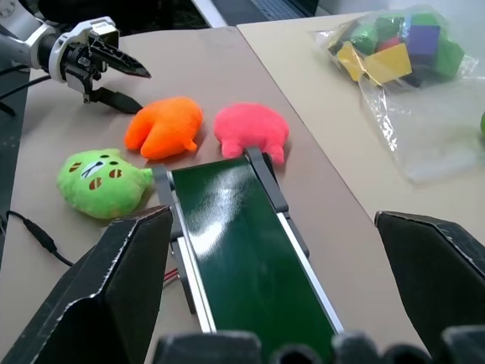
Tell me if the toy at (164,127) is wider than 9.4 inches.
No.

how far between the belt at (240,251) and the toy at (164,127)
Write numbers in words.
Eight inches.

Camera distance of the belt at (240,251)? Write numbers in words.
Eleven inches.

